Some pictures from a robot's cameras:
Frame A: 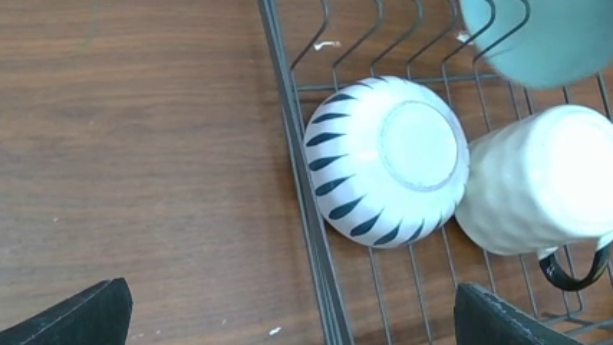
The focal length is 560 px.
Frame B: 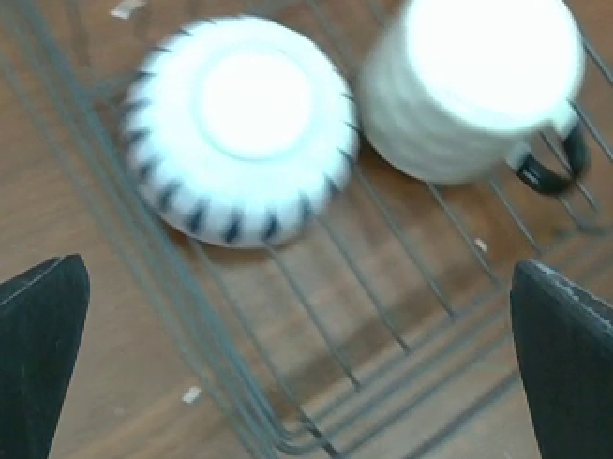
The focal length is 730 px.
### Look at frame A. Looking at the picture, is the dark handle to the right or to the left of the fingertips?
Right.

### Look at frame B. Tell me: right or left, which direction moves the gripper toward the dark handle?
Right.

